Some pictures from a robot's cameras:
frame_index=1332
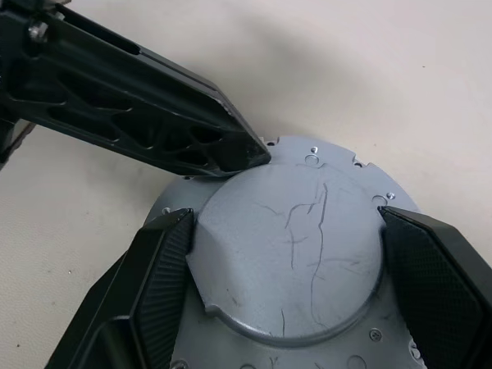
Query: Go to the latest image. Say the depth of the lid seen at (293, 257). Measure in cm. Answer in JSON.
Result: {"estimate_cm": 8.7}
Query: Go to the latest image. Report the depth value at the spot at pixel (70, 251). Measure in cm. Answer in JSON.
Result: {"estimate_cm": 12.5}
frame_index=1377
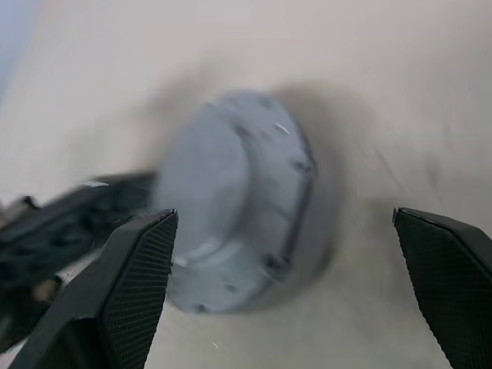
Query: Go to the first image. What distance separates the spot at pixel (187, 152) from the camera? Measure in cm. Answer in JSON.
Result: {"estimate_cm": 9.4}
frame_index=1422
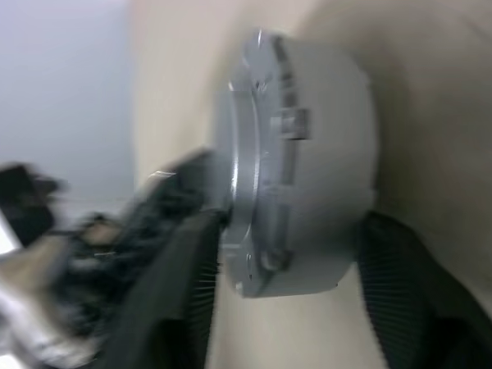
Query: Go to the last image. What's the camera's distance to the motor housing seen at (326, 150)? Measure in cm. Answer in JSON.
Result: {"estimate_cm": 7.8}
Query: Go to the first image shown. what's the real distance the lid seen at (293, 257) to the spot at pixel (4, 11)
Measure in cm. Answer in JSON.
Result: {"estimate_cm": 8.5}
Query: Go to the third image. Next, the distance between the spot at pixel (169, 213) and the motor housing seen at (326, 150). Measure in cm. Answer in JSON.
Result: {"estimate_cm": 8.8}
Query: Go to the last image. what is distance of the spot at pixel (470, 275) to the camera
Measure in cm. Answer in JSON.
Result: {"estimate_cm": 7.5}
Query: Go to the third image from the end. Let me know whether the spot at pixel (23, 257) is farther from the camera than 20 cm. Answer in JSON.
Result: {"estimate": false}
